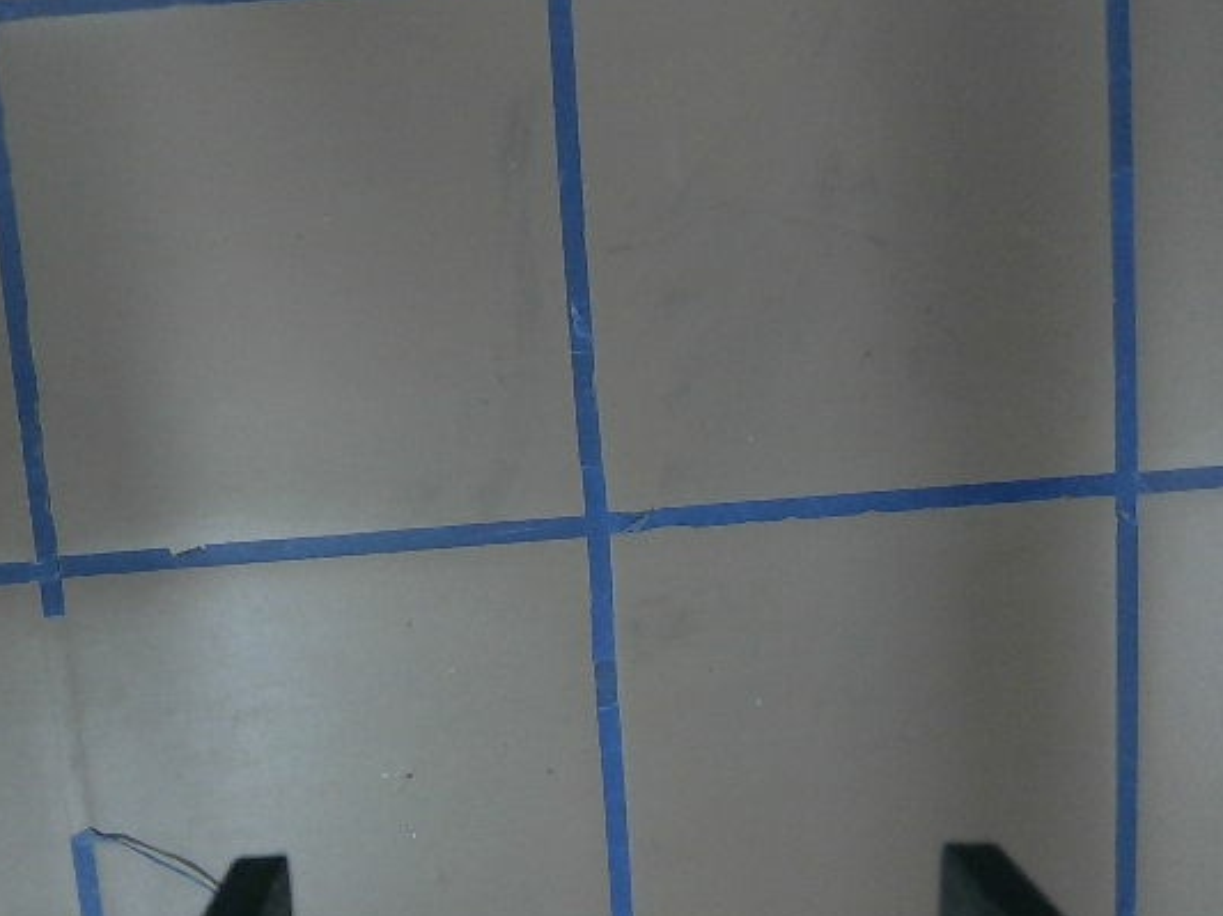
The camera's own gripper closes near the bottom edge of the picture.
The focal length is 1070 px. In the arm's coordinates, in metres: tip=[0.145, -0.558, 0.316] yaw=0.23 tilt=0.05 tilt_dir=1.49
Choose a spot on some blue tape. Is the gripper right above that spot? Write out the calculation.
Blue tape: at (83, 845)
Going straight down, the gripper lands at: (552, 582)
Error right in the picture ≈ -0.217 m
Error up in the picture ≈ -0.118 m
Picture right, in the arm's axes = (cos(yaw), sin(yaw)) = (cos(0.23), sin(0.23)) = (0.974, 0.228)
Picture up, in the arm's axes = (-sin(yaw), cos(yaw)) = (-0.228, 0.974)
Move = error right * picture right + error up * picture up = -0.217 * (0.974, 0.228) + (-0.118) * (-0.228, 0.974) = (-0.184, -0.164) m
New position = tip + move = (0.145, -0.558) + (-0.184, -0.164) = (-0.039, -0.722) m
Distance to move = sqrt((-0.184)^2 + (-0.164)^2) = 0.246 m
Lined up (within 0.02 m)? 0.246 >= 0.02, so no
